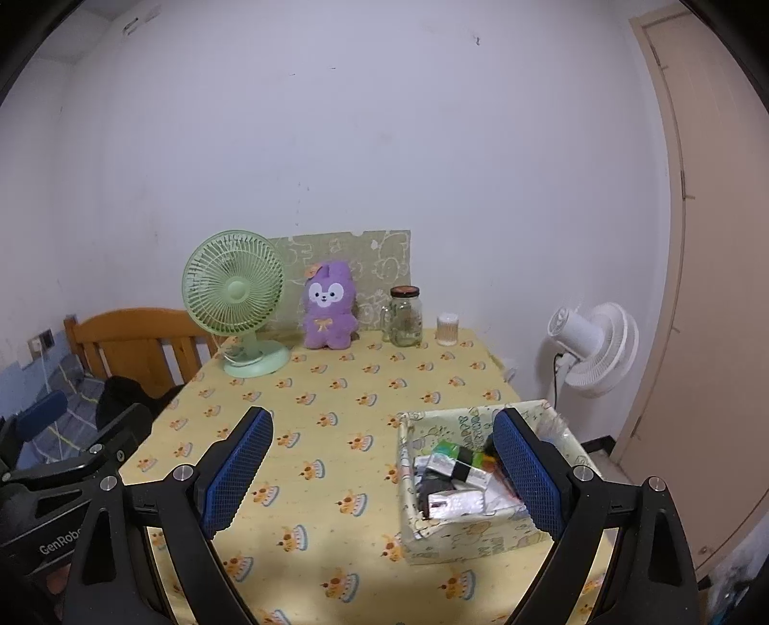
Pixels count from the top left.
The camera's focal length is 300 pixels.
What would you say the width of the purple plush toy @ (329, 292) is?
4.7 inches

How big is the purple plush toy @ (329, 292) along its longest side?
8.7 inches

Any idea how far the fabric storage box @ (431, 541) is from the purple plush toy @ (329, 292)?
23.9 inches

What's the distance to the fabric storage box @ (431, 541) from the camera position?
7.9 inches

